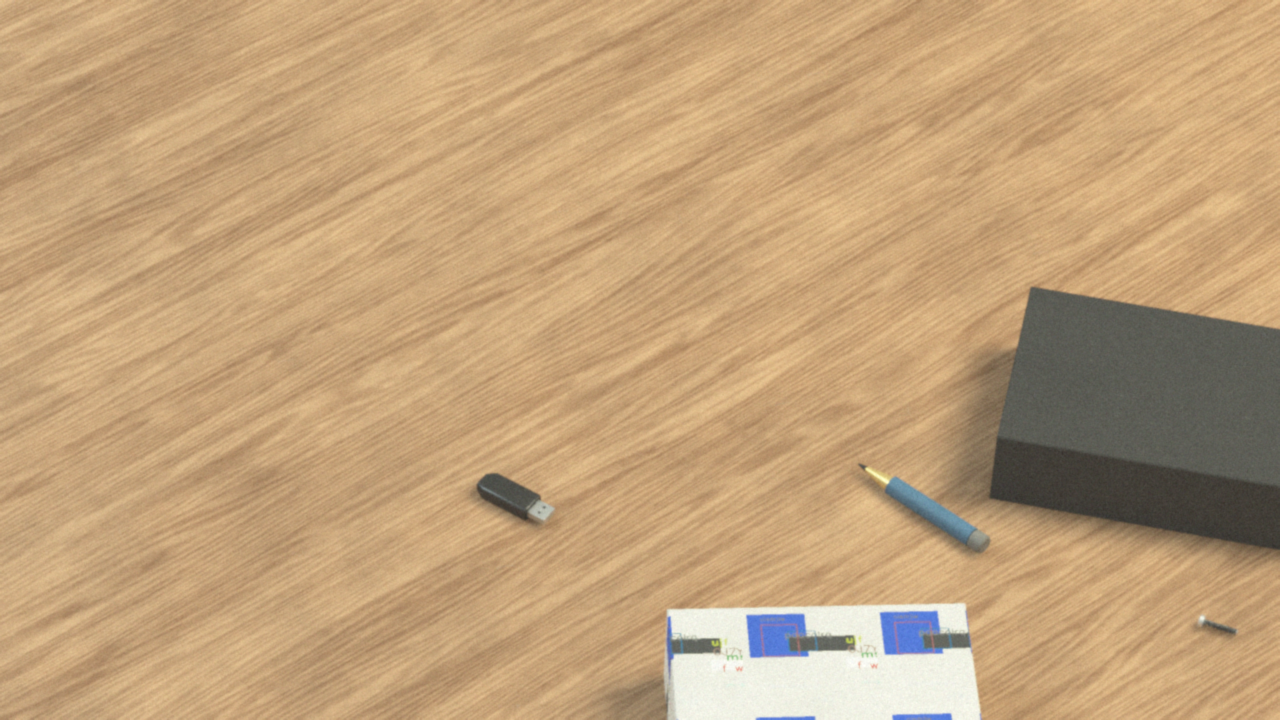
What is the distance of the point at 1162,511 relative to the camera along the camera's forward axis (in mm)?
2614

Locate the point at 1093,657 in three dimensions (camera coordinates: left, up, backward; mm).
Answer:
(-264, -173, -2553)

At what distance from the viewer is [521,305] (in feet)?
9.005

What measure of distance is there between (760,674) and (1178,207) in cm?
53.6

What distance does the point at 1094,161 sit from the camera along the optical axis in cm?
285.4

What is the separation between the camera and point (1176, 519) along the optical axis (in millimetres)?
2616

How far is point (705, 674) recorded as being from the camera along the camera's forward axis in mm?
2458

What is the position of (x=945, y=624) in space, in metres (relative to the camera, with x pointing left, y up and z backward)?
(-0.173, -0.150, -2.490)

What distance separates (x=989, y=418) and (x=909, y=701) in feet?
0.955

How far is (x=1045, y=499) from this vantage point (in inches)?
103.49

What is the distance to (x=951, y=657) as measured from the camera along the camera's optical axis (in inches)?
97.34

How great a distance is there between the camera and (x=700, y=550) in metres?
2.603

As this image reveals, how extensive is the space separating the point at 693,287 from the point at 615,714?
0.355 m

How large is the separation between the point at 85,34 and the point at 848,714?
79.3 centimetres

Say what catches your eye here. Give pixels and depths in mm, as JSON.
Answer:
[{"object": "plug", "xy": [513, 498], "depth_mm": 2615}, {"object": "bolt", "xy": [1216, 625], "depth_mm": 2566}]

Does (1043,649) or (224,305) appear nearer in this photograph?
(1043,649)
